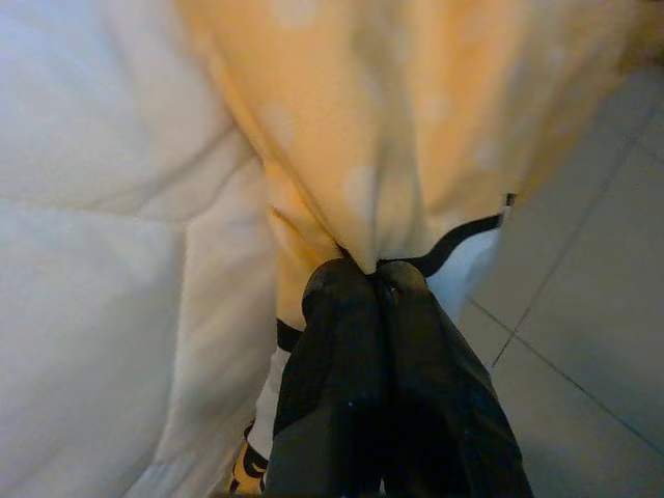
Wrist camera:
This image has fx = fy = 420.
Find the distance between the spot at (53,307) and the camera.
4.0 inches from the camera.
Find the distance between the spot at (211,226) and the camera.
4.6 inches from the camera.
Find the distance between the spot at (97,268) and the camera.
4.2 inches from the camera.
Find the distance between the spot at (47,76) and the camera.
4.1 inches from the camera.
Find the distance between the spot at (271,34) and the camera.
3.1 inches from the camera.
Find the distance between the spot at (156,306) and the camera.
4.5 inches from the camera.
